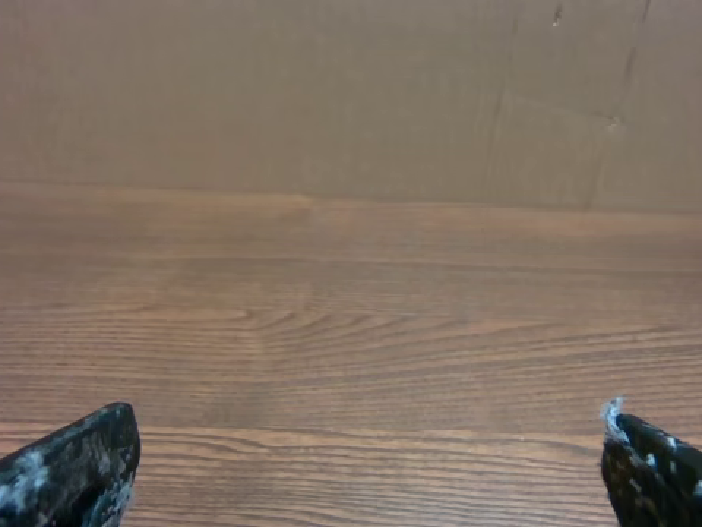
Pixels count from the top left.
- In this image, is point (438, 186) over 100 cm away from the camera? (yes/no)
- No.
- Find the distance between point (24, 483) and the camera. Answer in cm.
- The distance from the camera to point (24, 483) is 6.7 cm.
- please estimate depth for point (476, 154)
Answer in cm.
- Seen from the camera, point (476, 154) lies at a depth of 59.4 cm.
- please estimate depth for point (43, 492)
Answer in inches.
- Point (43, 492) sits 2.7 in from the camera.
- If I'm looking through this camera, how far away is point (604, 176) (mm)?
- Measured from the camera, point (604, 176) is 600 mm away.
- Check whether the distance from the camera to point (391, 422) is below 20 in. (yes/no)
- Yes.
